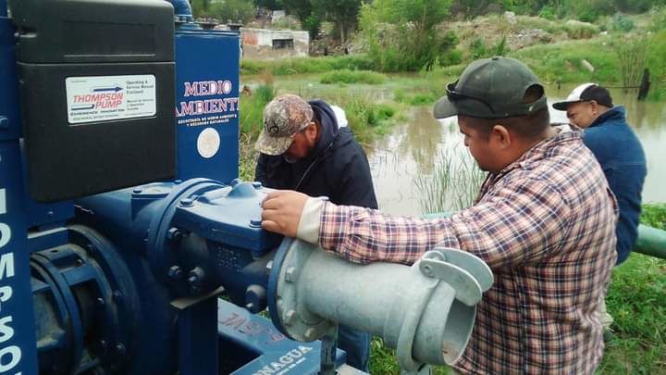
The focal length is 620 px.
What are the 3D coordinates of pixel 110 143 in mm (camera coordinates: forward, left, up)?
(1102, 398, 78)

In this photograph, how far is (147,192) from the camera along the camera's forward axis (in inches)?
58.6

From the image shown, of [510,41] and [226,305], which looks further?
[510,41]

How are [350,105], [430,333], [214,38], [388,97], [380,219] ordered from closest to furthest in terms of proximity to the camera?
[430,333]
[380,219]
[214,38]
[350,105]
[388,97]

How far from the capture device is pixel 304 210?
3.89 feet

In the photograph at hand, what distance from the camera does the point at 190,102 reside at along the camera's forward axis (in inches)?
119

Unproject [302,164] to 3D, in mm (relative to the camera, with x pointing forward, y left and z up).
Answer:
(2555, 125, 96)

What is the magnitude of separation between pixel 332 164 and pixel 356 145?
156 mm

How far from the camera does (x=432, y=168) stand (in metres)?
8.55

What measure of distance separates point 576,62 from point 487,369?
19990 millimetres

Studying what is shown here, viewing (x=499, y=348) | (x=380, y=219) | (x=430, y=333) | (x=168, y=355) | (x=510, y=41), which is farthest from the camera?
(x=510, y=41)

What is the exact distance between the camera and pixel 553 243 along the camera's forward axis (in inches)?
50.0

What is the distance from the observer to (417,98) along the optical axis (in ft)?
49.9

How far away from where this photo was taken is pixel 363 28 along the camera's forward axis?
28.1m

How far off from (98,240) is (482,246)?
98 centimetres

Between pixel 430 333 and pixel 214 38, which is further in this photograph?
pixel 214 38

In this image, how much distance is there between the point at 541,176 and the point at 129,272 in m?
1.03

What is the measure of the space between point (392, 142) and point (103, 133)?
31.4 feet

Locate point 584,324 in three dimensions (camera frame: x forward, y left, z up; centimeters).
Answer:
(142, -58, -32)

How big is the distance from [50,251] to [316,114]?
129 centimetres

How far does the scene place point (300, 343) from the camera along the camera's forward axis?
199 centimetres

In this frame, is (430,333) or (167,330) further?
(167,330)

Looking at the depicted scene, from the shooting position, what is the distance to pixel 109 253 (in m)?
1.57
